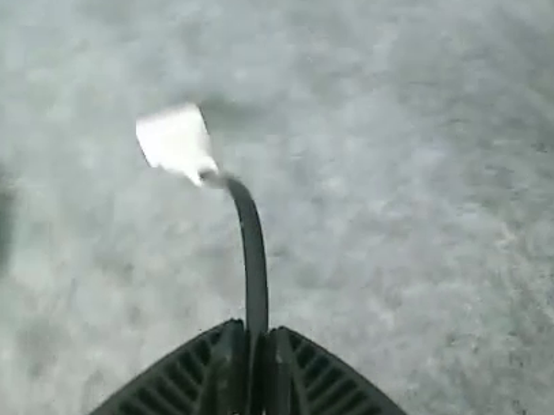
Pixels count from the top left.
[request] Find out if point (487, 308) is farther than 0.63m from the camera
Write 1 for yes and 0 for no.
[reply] 0
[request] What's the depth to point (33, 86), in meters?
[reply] Looks like 0.244m.
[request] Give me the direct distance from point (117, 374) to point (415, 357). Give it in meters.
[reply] roughly 0.128m
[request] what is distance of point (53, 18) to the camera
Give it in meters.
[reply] 0.241m.
